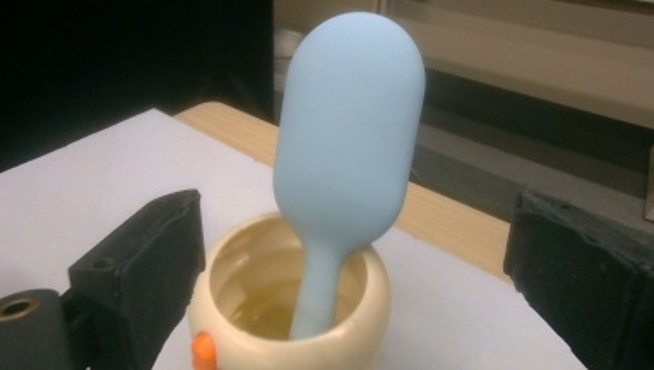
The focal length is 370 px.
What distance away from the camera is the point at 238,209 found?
1.221ft

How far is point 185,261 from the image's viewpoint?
0.083 metres

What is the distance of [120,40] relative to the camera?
118.3 centimetres

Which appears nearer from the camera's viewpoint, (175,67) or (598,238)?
(598,238)

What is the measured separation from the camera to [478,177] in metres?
1.574

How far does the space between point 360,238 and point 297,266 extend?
2.67 inches

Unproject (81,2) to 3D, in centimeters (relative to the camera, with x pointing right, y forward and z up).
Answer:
(-71.6, 105.9, 53.2)

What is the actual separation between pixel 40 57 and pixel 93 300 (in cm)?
130.5

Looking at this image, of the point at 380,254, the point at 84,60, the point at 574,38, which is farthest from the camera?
the point at 574,38

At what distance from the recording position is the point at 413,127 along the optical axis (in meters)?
0.174

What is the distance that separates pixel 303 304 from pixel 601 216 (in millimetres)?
1608

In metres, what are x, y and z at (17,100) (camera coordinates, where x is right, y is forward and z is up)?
(-0.882, 1.036, 0.242)

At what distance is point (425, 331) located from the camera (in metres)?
0.273

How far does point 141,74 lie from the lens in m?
1.282

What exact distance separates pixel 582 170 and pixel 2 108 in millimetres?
2133

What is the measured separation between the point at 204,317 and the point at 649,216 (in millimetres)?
1743

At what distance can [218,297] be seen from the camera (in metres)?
0.207

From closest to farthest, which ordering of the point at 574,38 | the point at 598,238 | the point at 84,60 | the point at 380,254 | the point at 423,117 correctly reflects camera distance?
the point at 598,238 → the point at 380,254 → the point at 84,60 → the point at 574,38 → the point at 423,117

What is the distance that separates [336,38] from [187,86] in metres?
1.425

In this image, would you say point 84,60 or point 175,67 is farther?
point 175,67

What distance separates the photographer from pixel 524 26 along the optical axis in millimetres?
1348

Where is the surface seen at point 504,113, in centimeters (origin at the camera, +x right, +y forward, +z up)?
(96.3, 203.2, 38.6)

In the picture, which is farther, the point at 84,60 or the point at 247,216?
the point at 84,60
